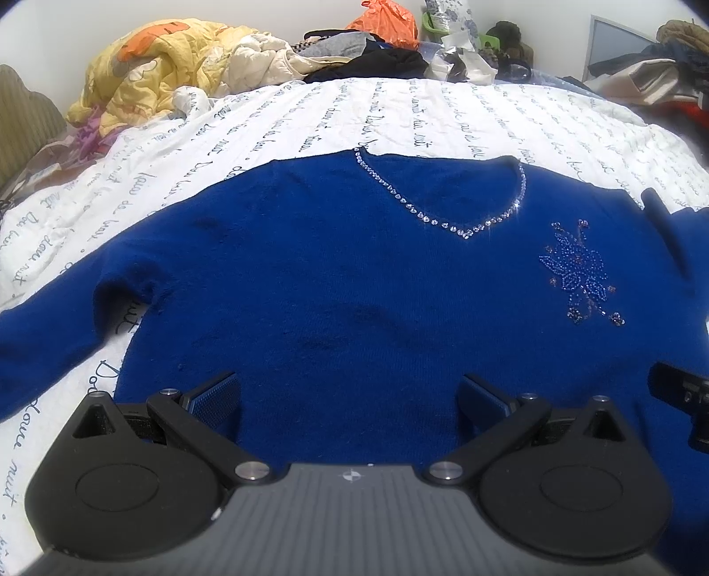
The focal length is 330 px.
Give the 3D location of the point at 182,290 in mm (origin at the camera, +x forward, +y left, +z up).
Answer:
(188, 104, 4)

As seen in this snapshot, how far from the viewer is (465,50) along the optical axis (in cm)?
61.7

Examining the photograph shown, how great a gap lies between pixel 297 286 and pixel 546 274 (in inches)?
5.95

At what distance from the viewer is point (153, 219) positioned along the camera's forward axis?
242 millimetres

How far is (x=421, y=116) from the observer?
0.36 meters

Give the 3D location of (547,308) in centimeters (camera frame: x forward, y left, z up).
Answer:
(16.3, -11.2, -0.6)

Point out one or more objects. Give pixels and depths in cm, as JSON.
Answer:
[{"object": "yellow-and-orange crumpled quilt", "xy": [146, 61], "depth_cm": 53.6}, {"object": "rhinestone V-neck", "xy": [354, 283], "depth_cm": 18.2}]

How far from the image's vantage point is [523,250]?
0.19 m

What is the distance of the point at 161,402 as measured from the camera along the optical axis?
83mm

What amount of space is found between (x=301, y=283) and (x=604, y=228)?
0.24 metres

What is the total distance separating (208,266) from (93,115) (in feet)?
2.73

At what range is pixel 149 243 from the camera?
0.21 metres

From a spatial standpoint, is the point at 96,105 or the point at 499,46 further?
the point at 499,46

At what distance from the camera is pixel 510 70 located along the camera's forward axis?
68.4cm

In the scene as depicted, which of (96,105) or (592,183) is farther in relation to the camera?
(96,105)

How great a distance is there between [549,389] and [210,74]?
832mm

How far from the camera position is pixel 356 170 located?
0.27 meters

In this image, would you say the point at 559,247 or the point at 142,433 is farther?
the point at 559,247
